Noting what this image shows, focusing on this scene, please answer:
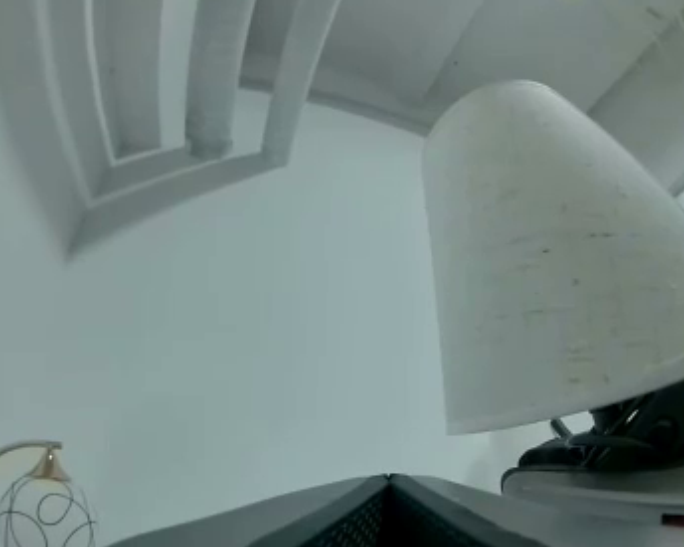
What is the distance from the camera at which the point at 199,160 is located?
0.928m

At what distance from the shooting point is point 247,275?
733 mm

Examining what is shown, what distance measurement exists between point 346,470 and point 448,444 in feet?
0.853

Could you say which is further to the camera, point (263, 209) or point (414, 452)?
point (263, 209)

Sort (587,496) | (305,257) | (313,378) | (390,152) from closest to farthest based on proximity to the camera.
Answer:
1. (587,496)
2. (313,378)
3. (305,257)
4. (390,152)

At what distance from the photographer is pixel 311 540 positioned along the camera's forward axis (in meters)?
0.058

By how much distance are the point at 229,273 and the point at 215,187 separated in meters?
0.311

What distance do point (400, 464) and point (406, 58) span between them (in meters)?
2.433

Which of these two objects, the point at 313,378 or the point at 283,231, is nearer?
the point at 313,378

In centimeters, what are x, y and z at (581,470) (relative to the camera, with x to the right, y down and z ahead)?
(9.4, 7.7, 7.9)

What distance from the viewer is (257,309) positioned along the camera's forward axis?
2.248 feet

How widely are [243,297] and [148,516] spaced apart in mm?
480

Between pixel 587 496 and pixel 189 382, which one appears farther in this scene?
pixel 189 382

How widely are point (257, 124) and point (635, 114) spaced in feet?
10.300

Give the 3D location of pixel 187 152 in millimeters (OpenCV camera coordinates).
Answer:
(-499, -397, 933)

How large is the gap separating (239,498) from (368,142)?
132.9cm

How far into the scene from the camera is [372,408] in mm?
616

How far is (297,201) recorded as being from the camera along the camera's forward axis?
3.058 feet

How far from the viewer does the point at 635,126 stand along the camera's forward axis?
1.876m

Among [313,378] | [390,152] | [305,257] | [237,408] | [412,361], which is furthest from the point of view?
[390,152]

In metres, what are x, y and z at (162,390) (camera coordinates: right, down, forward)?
(-0.355, 0.212, 0.523)

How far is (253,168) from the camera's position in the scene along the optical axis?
0.971 m

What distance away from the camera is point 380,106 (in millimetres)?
1941
